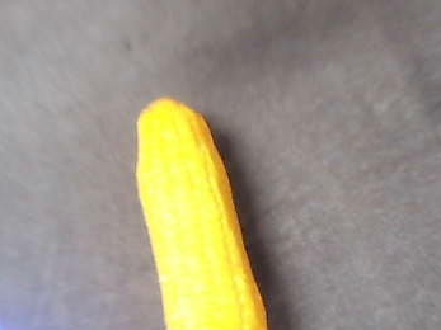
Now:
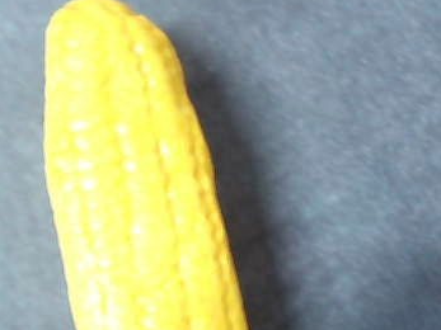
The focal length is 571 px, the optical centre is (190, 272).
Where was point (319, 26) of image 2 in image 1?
[297, 99]
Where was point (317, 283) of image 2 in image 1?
[299, 234]
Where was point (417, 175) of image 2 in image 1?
[352, 175]
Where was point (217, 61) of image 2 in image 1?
[242, 117]
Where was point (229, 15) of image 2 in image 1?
[248, 94]
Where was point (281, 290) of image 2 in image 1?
[279, 238]
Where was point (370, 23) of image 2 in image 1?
[324, 97]
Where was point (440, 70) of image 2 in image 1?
[362, 120]
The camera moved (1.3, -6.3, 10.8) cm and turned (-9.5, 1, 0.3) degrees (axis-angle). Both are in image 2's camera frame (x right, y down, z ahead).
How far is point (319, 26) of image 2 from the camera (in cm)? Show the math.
Match in image 1: (297, 99)
Lens distortion: small
Without the rotation = (297, 99) rotated by (9.5, -1, -0.3) degrees = (292, -11)
Shift in y = -11 - 26 = -37 px
Pixels from centre = -11 - 272 = -283 px
Depth = (focal length · move down - pixels from centre · move ahead) / shift = (571 · (-6.3) - (-283) · 10.8) / (-37) = (-3597.3 - (-3056.4)) / (-37) = -540.9 / (-37) = 14.6 cm
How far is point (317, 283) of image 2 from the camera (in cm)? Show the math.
Match in image 1: (299, 234)
Lens distortion: small
Without the rotation = (299, 234) rotated by (9.5, -1, -0.3) degrees = (291, 137)
Shift in y = 137 - 283 = -146 px
Pixels from centre = 137 - 272 = -135 px
Depth = (focal length · move down - pixels from centre · move ahead) / shift = (571 · (-6.3) - (-135) · 10.8) / (-146) = (-3597.3 - (-1458)) / (-146) = -2139.3 / (-146) = 14.7 cm
